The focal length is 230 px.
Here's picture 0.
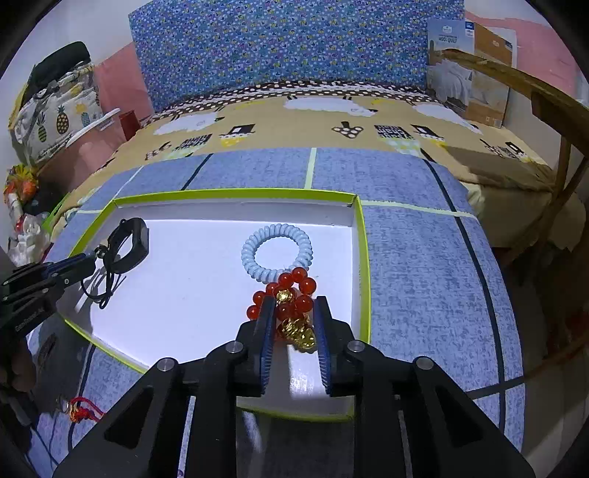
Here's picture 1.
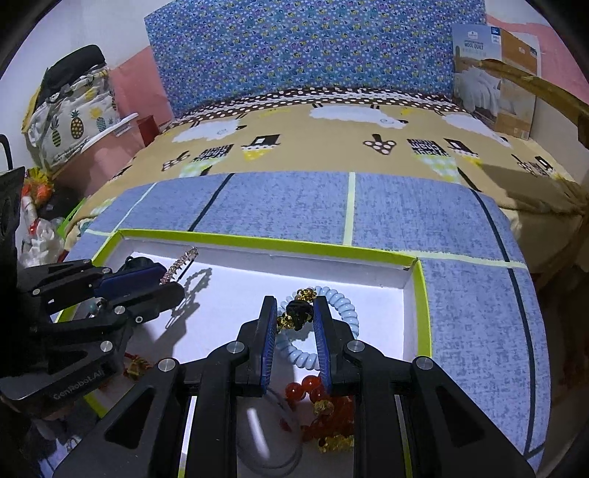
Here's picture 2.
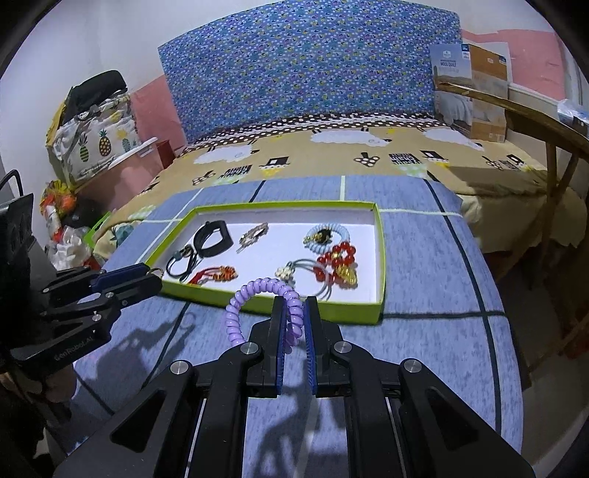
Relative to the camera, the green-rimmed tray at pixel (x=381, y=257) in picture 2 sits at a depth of 20 centimeters.
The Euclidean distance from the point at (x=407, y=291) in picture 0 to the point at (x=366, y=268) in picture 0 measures 5 centimeters.
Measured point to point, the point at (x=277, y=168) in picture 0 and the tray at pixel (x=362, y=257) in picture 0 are 17 centimeters apart.
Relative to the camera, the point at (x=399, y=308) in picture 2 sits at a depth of 19 centimeters.
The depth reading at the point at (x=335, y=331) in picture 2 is 9 centimeters.
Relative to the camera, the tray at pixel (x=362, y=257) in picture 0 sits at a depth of 13 centimeters.
